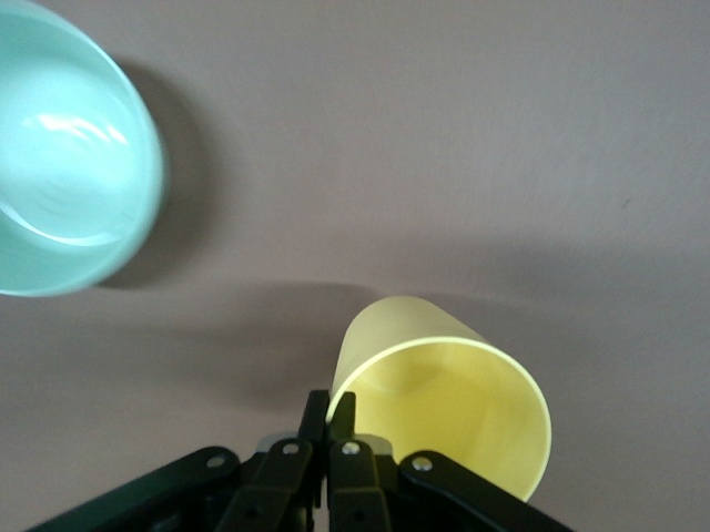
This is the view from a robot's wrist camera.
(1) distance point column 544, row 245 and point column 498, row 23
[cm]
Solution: about 12.3 cm
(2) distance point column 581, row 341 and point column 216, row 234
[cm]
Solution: about 22.7 cm
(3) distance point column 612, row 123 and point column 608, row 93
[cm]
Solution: about 1.6 cm
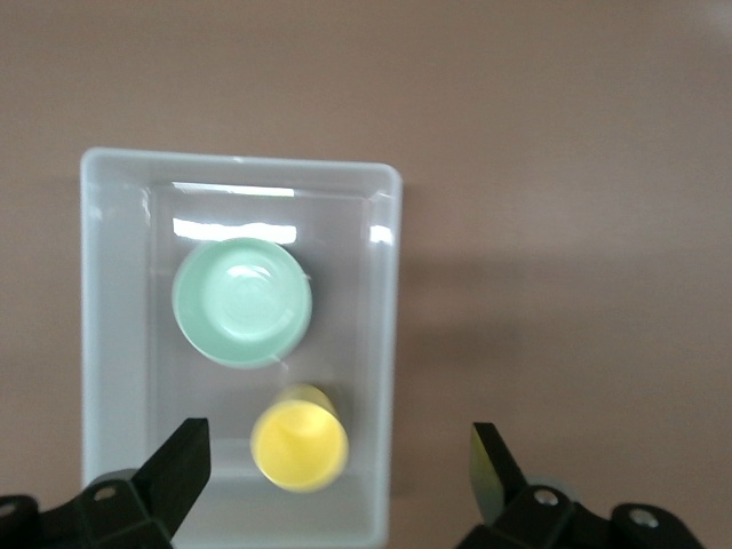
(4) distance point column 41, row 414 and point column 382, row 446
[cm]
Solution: about 34.0 cm
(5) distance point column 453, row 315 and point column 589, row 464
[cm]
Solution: about 23.6 cm
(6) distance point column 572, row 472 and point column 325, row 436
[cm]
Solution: about 28.8 cm
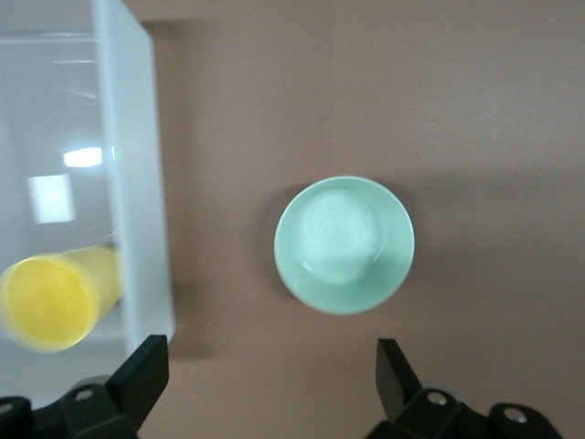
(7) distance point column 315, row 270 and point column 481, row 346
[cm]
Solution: about 19.0 cm
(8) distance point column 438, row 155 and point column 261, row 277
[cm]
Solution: about 20.7 cm
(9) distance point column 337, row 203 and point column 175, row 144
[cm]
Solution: about 16.4 cm
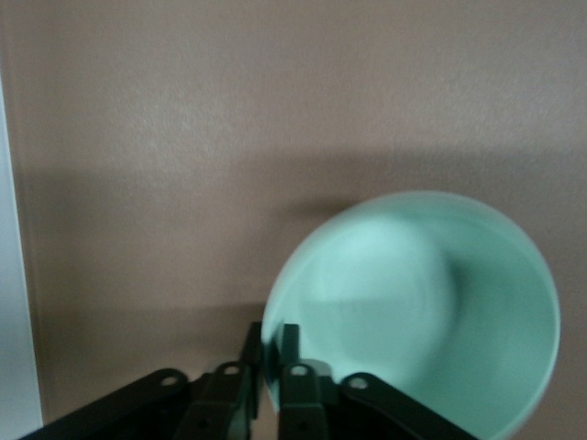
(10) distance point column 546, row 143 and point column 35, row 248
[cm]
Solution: about 25.4 cm
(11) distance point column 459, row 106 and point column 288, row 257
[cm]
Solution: about 10.8 cm
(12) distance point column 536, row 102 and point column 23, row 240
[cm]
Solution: about 25.6 cm
